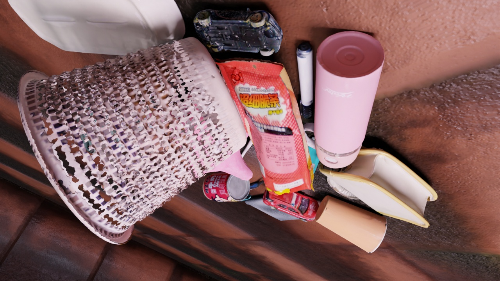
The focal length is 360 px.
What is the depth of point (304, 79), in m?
0.438
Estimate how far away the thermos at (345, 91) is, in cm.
43.4
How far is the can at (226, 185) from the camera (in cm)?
79.4
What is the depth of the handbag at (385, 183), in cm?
58.2
